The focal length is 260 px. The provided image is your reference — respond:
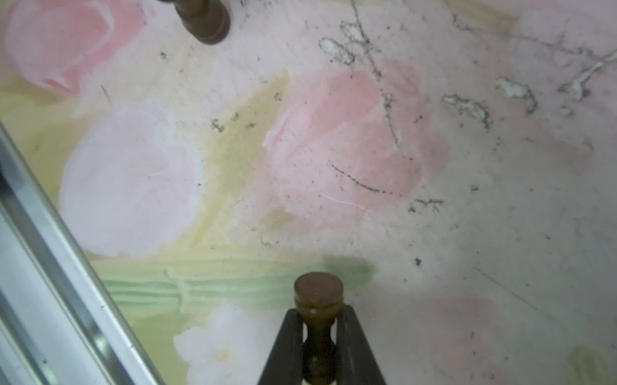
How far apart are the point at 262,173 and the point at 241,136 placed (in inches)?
0.66

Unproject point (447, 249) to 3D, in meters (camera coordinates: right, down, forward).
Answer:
(0.057, 0.021, 0.108)

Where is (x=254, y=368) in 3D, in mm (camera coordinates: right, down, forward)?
(-23, 71, 121)

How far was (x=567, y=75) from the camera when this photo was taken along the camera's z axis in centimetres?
9.7

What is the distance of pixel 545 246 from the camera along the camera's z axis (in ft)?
0.344

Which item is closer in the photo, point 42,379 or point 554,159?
point 554,159

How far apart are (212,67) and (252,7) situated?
0.092ft

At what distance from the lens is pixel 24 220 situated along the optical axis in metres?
0.122

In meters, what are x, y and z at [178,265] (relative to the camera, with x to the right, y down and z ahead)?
(-0.057, 0.029, 0.119)

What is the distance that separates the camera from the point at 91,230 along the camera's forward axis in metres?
0.120

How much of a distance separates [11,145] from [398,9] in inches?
6.91

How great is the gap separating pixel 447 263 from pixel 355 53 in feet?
0.290

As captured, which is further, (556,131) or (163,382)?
(163,382)

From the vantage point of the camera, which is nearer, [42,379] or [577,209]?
[577,209]

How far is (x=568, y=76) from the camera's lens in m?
0.097

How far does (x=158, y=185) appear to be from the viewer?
11.5 cm

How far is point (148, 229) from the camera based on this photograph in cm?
11.8

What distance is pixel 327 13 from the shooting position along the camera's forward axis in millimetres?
102

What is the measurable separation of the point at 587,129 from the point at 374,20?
3.65 inches

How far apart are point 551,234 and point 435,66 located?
7.8 centimetres

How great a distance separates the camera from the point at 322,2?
101 millimetres
